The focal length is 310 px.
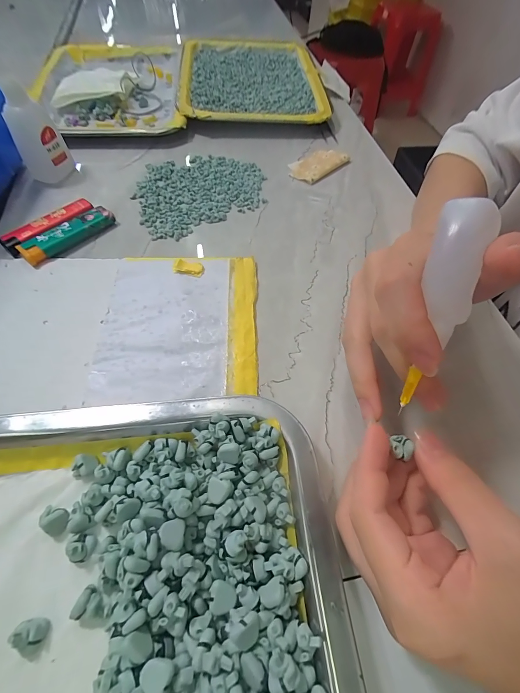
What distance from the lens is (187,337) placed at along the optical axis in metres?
0.220

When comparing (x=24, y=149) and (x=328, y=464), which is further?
(x=24, y=149)

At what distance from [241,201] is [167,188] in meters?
0.077

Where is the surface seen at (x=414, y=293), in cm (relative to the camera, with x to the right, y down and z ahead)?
(6.5, -2.3, 13.3)

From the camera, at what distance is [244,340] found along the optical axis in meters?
0.223

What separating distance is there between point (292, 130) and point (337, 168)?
85 mm

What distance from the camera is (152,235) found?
28.1 centimetres

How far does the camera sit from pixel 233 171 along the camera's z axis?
33.7 cm

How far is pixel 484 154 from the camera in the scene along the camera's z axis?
26.7 cm

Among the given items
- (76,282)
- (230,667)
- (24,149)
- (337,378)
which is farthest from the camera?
(24,149)

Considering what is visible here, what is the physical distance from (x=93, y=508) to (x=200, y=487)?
5.7 cm

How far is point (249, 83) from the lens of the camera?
457 millimetres

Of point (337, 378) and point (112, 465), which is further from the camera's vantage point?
point (337, 378)

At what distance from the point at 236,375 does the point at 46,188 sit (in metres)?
0.288

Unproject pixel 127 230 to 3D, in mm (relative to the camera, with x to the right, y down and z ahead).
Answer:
(-121, -106, 285)

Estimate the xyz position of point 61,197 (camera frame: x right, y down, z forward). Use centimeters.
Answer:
(-19.8, -14.9, 31.4)

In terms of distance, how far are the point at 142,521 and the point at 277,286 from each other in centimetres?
18.2

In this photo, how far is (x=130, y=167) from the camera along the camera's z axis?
0.338 meters

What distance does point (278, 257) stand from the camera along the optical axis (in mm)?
273

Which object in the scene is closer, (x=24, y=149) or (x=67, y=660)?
(x=67, y=660)

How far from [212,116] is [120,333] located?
0.997 ft

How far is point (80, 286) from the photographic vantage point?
0.803ft

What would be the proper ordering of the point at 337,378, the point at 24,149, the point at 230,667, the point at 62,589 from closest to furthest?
the point at 230,667, the point at 62,589, the point at 337,378, the point at 24,149
